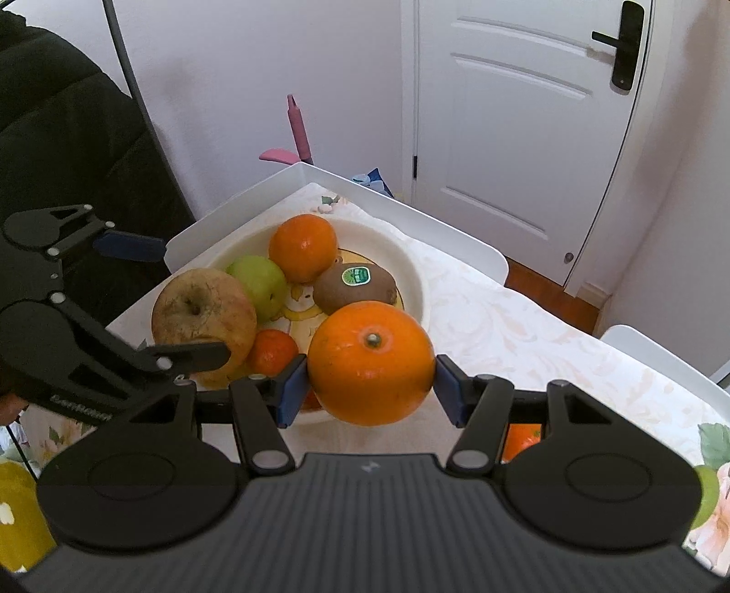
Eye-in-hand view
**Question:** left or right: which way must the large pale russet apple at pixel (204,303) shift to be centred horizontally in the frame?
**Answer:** right

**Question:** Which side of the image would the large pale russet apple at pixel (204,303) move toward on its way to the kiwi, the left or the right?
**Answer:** right

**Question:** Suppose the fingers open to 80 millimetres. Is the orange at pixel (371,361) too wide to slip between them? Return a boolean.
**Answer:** False

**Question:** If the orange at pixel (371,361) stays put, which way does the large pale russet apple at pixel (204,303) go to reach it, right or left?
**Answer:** right

